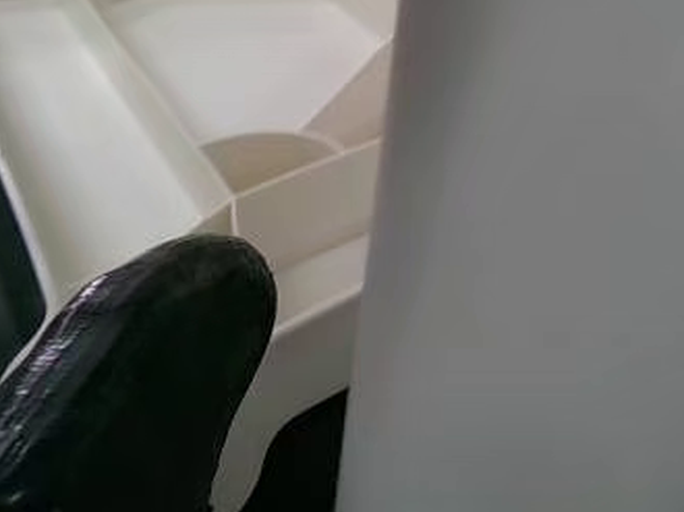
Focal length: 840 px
> How far does the surface at <637, 152> lie from the point of view of this shot in mm?
67 millimetres.
> How far does the surface at <392, 415> lie from the point of view of this shot in mm?
78 millimetres.
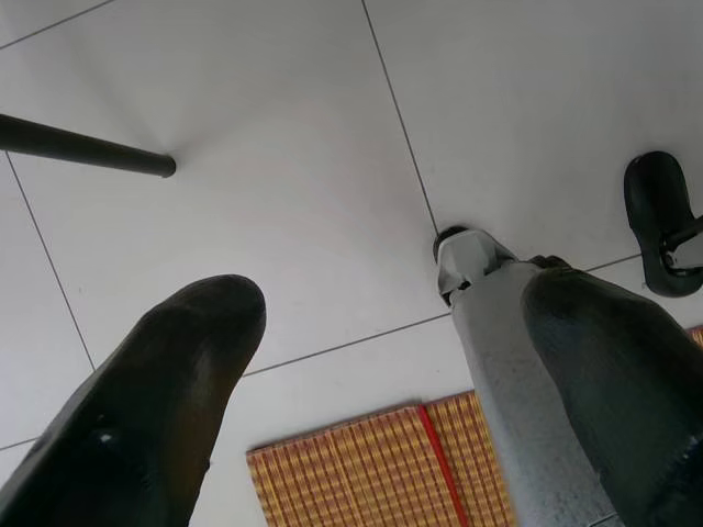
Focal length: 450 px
> How far does the surface at <325, 484> lie from the point of view of this shot in mm?
641 millimetres.
> How far does the surface at <386, 33> lie from the point of view of this shot in mm?
575 millimetres.
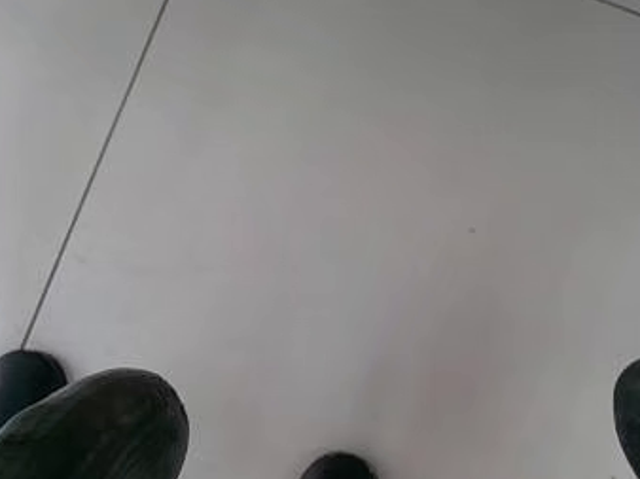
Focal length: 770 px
> How far does the surface at <303, 195> lie from the point of view of this shot in mm?
640 millimetres.
> How far does the surface at <366, 195> lie from the point of view of this shot in mm?
641 millimetres.
